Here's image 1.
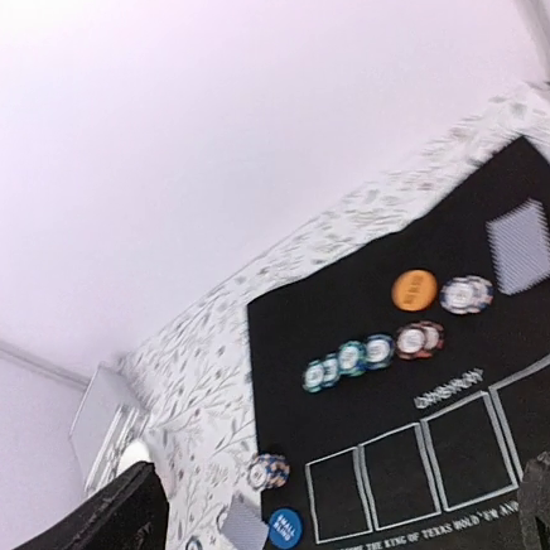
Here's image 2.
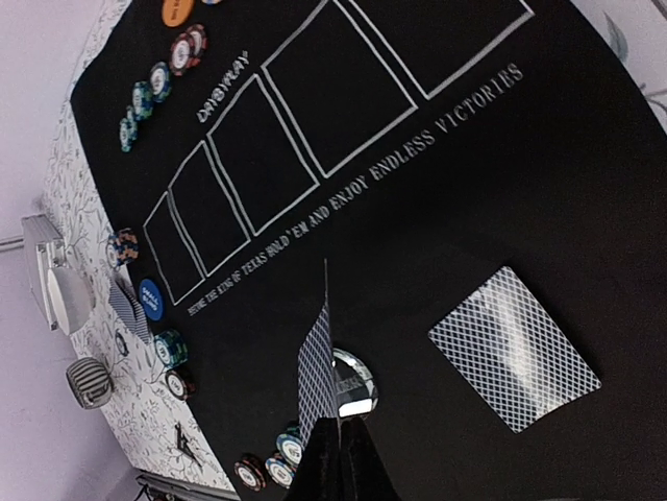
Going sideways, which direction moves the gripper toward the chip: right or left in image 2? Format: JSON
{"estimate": "left"}
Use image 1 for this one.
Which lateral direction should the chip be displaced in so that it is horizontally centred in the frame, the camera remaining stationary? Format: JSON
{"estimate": "left"}
